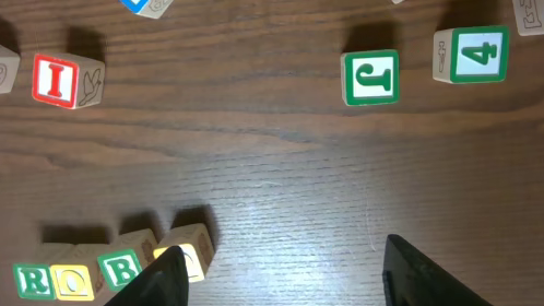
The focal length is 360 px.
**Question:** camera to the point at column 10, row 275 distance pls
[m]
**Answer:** Close to 0.305 metres.

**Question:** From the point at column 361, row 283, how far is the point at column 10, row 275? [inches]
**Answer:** roughly 11.5 inches

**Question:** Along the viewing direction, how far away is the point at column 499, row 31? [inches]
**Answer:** It's roughly 7.3 inches from the lens.

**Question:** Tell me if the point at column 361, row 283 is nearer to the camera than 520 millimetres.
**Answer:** Yes.

